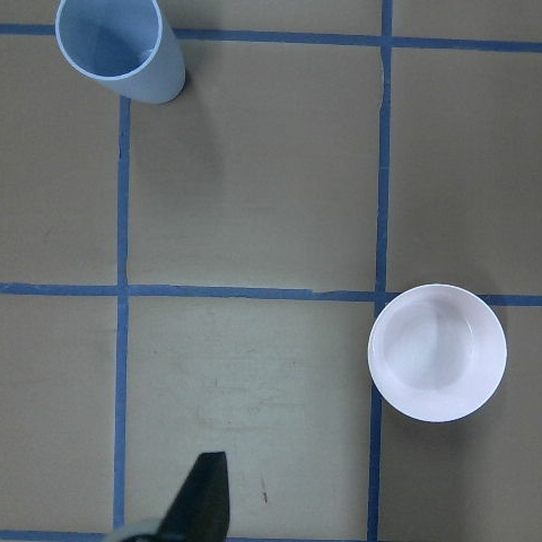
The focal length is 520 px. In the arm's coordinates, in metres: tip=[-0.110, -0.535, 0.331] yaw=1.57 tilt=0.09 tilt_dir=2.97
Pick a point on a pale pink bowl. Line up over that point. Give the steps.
Pale pink bowl: at (437, 353)
Going straight down, the gripper lands at: (354, 324)
Error right in the image ≈ 0.078 m
Error up in the image ≈ -0.029 m
Image right, in the arm's axes = (cos(yaw), sin(yaw)) = (cos(1.57), sin(1.57)) = (0.001, 1.000)
Image up, in the arm's axes = (-sin(yaw), cos(yaw)) = (-1.000, 0.001)
Move = error right × image right + error up × image up = 0.078 × (0.001, 1.000) + (-0.029) × (-1.000, 0.001) = (0.029, 0.078) m
Goal = tip + move = (-0.110, -0.535) + (0.029, 0.078) = (-0.081, -0.457) m
Length of the move = √(0.029² + 0.078²) = 0.083 m
Lined up already (within 0.02 m)? 0.083 ≥ 0.02, so no
